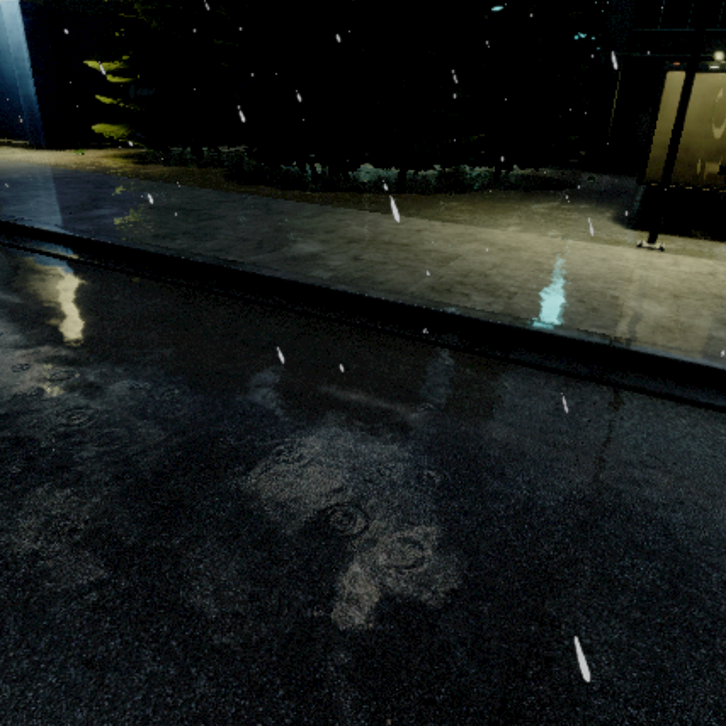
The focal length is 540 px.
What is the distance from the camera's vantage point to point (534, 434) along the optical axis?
4578 millimetres

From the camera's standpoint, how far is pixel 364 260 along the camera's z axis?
334 inches

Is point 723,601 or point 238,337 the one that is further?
point 238,337

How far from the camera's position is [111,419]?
475 centimetres

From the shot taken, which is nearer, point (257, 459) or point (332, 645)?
point (332, 645)

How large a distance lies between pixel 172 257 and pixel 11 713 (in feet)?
21.9

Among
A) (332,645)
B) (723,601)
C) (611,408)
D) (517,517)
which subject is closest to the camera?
(332,645)

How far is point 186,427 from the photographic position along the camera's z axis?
464 cm

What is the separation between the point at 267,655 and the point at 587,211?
1474 centimetres

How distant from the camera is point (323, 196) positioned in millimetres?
15104

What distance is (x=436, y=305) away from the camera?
6634 mm

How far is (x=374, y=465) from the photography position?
419 centimetres

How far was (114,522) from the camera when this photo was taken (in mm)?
3646

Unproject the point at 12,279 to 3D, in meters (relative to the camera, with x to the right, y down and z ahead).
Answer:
(-4.84, -1.19, 8.03)

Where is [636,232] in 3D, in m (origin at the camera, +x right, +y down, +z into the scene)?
(6.51, -3.12, 12.20)

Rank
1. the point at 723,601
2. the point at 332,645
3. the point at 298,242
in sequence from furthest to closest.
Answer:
the point at 298,242 > the point at 723,601 > the point at 332,645

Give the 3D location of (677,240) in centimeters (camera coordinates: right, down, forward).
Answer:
(709, -276, 1150)

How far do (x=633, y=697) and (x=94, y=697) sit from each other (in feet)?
8.14

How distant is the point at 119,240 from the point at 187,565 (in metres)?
7.16

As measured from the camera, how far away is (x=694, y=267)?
8.75m

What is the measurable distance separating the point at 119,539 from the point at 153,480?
57 centimetres

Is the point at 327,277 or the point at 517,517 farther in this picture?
the point at 327,277

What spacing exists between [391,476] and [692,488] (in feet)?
7.42
